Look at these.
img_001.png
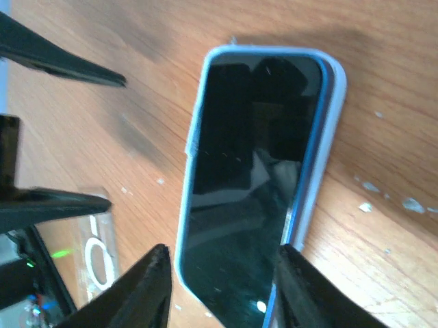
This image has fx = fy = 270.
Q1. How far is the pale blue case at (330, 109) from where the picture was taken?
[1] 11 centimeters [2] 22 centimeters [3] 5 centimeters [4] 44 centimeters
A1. [1] 11 centimeters

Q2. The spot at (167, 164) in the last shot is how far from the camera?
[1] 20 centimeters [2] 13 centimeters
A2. [1] 20 centimeters

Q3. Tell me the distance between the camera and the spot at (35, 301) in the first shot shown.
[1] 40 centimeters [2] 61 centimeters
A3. [1] 40 centimeters

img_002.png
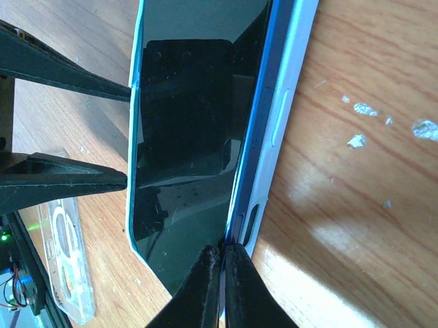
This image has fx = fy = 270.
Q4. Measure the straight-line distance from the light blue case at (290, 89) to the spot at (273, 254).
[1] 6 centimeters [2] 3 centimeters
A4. [1] 6 centimeters

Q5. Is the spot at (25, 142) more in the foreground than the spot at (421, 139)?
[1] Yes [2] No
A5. [2] No

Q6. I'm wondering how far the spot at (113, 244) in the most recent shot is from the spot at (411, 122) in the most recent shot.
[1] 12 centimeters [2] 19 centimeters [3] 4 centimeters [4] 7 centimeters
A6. [2] 19 centimeters

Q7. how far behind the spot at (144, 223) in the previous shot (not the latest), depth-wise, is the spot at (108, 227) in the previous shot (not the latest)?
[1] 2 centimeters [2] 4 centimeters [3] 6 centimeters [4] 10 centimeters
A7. [2] 4 centimeters

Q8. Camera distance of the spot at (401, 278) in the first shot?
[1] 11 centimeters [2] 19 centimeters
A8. [1] 11 centimeters

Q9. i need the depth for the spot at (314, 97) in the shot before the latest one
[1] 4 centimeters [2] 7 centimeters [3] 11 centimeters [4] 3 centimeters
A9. [3] 11 centimeters

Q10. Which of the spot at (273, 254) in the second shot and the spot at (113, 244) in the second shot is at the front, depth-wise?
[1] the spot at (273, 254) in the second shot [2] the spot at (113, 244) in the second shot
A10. [1] the spot at (273, 254) in the second shot

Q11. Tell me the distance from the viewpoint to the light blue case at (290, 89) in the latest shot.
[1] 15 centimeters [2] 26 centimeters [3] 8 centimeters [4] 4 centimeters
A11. [3] 8 centimeters

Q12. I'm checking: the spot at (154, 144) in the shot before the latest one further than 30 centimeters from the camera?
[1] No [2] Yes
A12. [1] No

